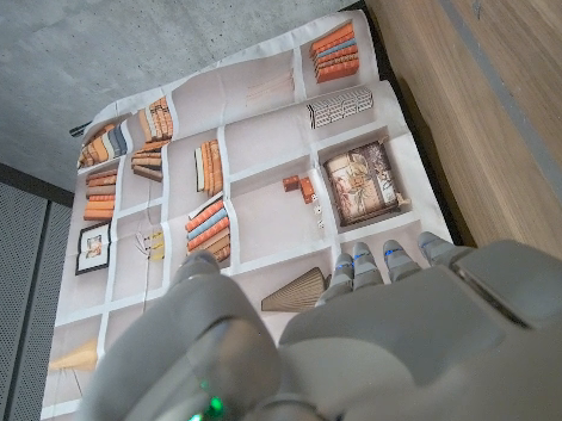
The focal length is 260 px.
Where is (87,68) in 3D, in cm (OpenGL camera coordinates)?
(-60.7, 41.6, -97.4)

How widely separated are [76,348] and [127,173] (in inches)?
14.71

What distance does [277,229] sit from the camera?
52.7 centimetres

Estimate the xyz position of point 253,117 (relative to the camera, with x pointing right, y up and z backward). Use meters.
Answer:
(-0.059, 0.200, -0.651)

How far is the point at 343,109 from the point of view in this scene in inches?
21.37

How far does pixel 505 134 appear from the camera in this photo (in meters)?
0.252

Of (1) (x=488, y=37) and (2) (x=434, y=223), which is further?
(2) (x=434, y=223)

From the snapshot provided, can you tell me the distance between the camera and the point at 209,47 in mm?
950

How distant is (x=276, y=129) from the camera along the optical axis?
0.596m

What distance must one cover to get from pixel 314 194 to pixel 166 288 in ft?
1.137

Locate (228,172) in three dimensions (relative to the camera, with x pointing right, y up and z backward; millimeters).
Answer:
(-110, 76, -609)

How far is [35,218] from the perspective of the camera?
52.00 inches

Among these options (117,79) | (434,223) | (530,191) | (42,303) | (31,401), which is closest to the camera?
(530,191)

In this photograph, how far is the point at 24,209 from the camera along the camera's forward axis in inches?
51.09

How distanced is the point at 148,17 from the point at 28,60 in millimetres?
391

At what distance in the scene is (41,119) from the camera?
3.673 feet

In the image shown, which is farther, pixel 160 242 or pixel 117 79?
pixel 117 79

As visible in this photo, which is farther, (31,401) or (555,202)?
(31,401)

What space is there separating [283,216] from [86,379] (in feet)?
1.554

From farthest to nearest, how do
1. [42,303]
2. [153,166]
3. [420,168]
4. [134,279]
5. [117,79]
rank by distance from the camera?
[42,303], [117,79], [153,166], [134,279], [420,168]

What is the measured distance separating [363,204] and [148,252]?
471mm

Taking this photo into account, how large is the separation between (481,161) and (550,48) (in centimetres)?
15.7

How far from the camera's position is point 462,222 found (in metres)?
0.407
